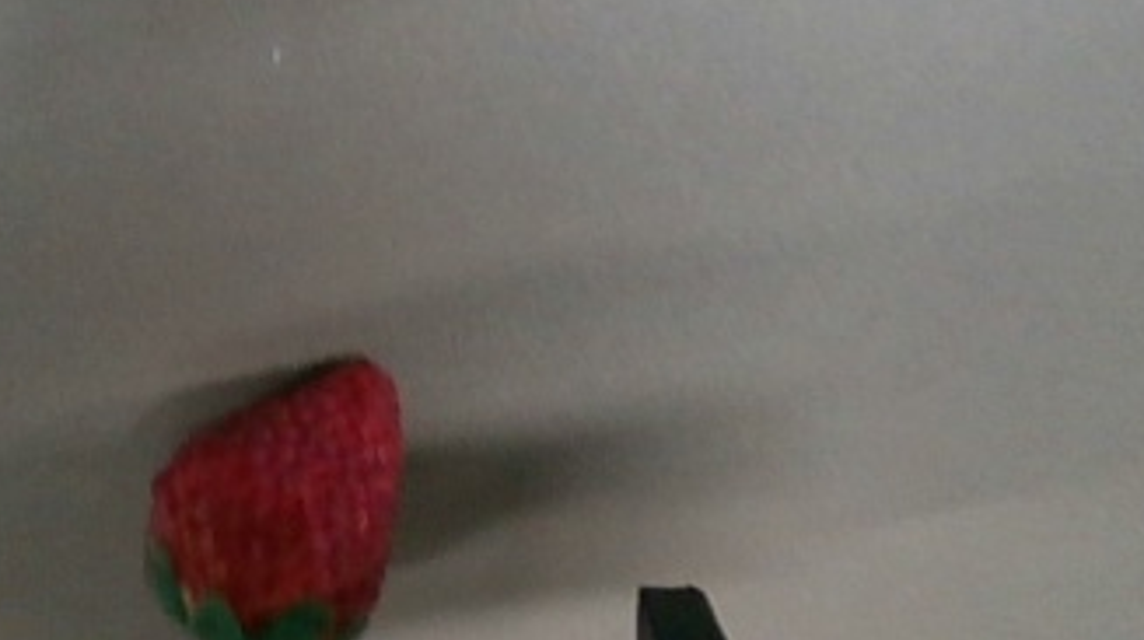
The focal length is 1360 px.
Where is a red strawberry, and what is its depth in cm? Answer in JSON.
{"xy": [278, 505], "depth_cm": 16.6}
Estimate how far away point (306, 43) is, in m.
0.165
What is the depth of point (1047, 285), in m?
0.180
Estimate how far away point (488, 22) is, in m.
0.166
